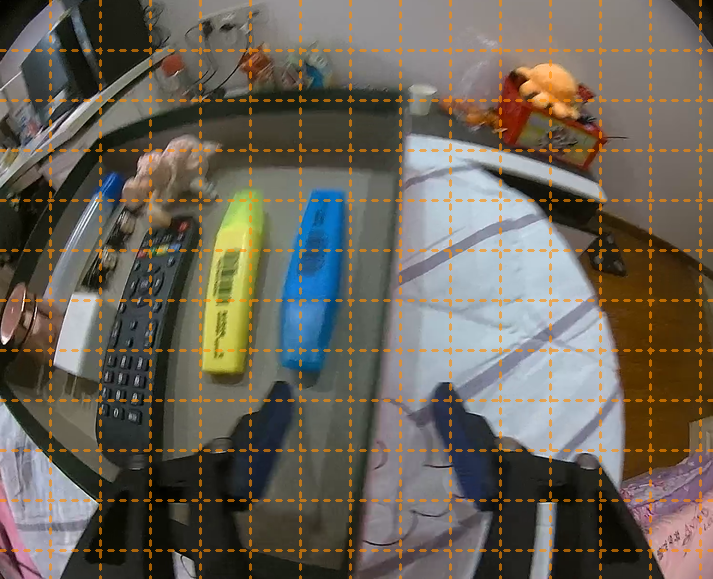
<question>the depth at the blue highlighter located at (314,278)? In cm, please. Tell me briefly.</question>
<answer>That's 13.0cm.</answer>
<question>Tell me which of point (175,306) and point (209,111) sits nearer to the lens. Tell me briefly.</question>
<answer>The closer one is point (175,306).</answer>
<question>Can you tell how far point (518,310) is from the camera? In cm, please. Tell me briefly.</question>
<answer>About 13.9cm.</answer>
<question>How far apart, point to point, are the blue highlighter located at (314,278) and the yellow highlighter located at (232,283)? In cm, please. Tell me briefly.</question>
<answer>Somewhere around 4.0cm.</answer>
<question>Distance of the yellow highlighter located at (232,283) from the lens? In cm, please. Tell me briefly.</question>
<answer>About 13.3cm.</answer>
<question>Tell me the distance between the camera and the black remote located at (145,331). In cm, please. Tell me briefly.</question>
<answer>Roughly 12.2cm from the viewpoint.</answer>
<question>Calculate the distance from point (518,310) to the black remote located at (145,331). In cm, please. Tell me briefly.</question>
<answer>Estimated: 19.4cm.</answer>
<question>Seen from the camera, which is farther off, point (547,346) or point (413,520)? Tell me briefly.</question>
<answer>Point (547,346) is further.</answer>
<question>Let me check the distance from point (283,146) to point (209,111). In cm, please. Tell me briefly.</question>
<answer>Roughly 6.5cm in a straight line.</answer>
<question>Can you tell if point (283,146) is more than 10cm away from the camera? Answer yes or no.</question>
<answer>Yes</answer>
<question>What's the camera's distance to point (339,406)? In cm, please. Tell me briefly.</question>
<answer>The camera is 11.9cm from point (339,406).</answer>
